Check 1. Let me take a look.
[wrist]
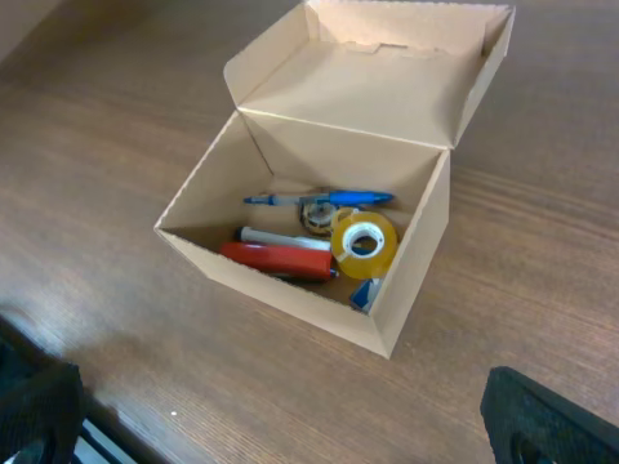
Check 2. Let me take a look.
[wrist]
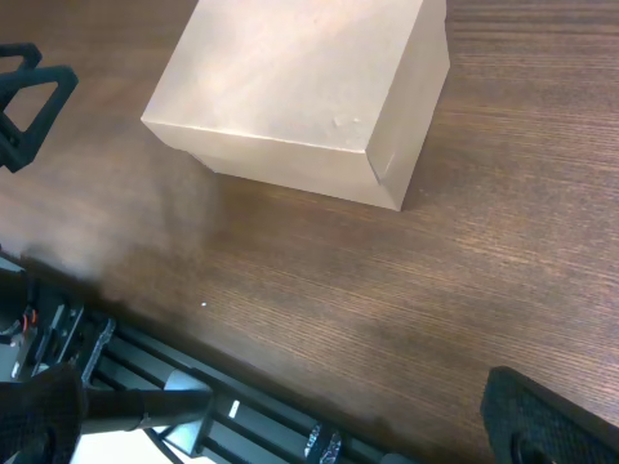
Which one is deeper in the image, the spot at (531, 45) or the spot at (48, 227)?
The spot at (48, 227).
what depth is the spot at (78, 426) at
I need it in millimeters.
Approx. 90 millimeters.
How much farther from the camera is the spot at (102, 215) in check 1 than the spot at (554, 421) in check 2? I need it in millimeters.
426 millimeters.
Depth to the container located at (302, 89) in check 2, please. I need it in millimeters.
Approx. 268 millimeters.
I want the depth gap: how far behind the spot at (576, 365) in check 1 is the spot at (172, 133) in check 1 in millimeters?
Approx. 243 millimeters.
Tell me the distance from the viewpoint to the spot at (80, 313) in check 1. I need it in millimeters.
Approx. 436 millimeters.
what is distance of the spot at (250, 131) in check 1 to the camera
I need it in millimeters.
Approx. 393 millimeters.
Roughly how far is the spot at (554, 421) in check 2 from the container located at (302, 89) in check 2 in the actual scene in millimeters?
Approx. 235 millimeters.
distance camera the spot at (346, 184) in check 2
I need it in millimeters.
Approx. 307 millimeters.
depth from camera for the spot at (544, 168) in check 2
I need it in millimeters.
Approx. 296 millimeters.
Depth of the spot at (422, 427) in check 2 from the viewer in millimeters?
Approx. 271 millimeters.
